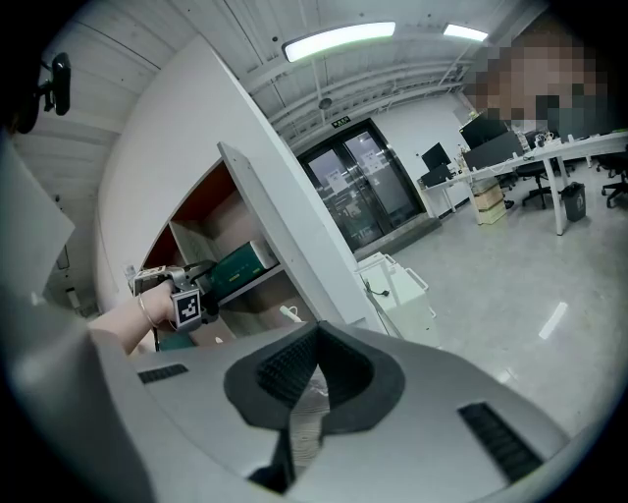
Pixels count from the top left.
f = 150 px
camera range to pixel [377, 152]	267.7 centimetres
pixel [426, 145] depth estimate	240.8 centimetres
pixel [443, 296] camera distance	105.5 centimetres
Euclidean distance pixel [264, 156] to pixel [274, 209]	16.7 centimetres
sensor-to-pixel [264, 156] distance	37.2 centimetres
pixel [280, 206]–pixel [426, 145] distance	383.2 centimetres
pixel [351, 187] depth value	286.9 centimetres
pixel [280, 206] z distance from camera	38.9 centimetres
